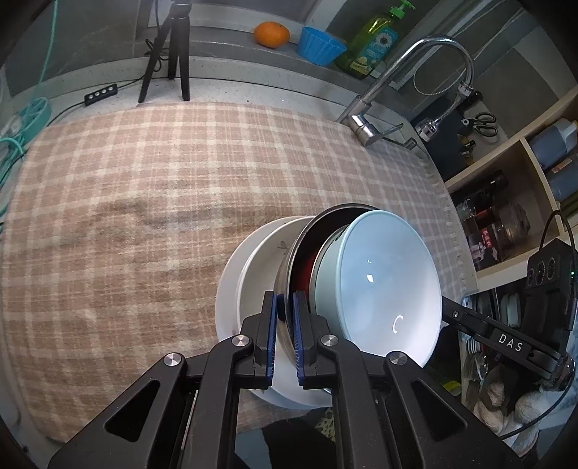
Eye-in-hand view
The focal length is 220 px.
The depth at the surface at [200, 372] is 6.4 centimetres.
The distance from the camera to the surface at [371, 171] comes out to 37.9 centimetres.
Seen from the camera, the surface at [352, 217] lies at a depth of 15.3 centimetres.
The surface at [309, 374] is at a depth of 6.5 centimetres.
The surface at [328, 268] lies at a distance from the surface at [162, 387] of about 9.0 centimetres.
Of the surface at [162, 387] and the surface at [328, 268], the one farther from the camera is the surface at [328, 268].
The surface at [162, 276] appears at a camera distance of 18.5 centimetres.
